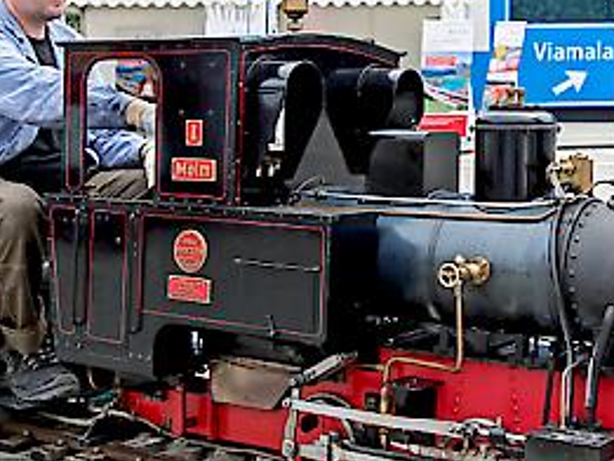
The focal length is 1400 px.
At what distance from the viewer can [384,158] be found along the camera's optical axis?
5.82m

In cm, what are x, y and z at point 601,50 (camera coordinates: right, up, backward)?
(664, 405, -3112)

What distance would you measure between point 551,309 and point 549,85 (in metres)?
26.8

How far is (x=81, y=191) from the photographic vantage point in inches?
236

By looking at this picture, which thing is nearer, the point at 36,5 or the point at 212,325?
the point at 212,325

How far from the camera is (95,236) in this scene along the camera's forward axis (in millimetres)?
5860

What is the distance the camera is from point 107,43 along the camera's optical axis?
5.66m

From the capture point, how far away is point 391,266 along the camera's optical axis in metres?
5.23

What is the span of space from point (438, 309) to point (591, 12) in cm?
2898

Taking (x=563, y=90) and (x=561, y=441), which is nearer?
(x=561, y=441)

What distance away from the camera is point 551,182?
5.31 metres

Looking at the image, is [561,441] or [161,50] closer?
[561,441]

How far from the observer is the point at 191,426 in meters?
6.05

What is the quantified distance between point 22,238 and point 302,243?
1687mm

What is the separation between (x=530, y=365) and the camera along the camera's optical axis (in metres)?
4.97

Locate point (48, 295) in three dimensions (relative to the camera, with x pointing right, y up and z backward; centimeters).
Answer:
(-114, -28, -627)

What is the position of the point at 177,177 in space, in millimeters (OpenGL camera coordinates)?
(-506, 209, -5529)

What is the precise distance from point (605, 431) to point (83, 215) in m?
2.38

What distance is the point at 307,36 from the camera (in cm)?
535

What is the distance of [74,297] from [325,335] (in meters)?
1.41

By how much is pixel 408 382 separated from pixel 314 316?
45 cm

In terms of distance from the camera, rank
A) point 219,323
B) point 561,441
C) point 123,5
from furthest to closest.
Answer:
point 123,5 → point 219,323 → point 561,441

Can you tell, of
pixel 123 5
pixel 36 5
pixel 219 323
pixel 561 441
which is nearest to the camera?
pixel 561 441
